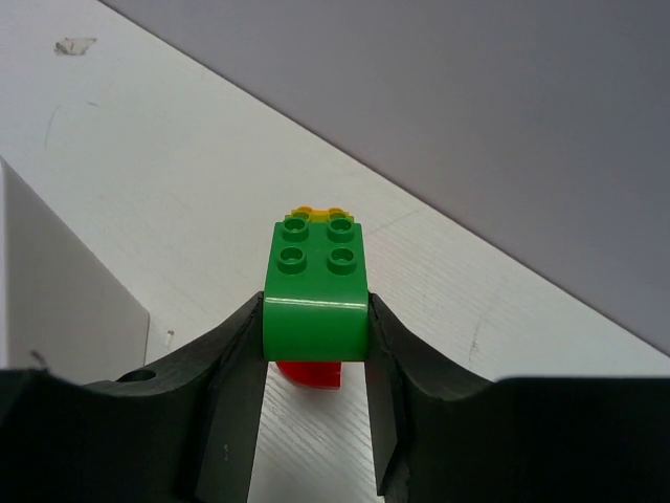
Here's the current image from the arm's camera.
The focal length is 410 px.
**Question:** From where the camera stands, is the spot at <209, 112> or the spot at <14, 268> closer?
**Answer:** Pretty sure it's the spot at <14, 268>.

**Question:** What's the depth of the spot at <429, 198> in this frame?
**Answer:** About 27.7 cm.

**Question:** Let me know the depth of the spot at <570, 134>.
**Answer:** It's about 18.7 cm away.

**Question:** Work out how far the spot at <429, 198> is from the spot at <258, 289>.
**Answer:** It comes to 12.9 cm.

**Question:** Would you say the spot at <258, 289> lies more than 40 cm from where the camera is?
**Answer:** No.

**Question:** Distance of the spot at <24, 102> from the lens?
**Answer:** About 30.2 cm from the camera.

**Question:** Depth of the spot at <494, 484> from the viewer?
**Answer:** Maybe 4.2 cm.

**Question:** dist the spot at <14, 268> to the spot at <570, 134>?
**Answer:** Roughly 22.2 cm.

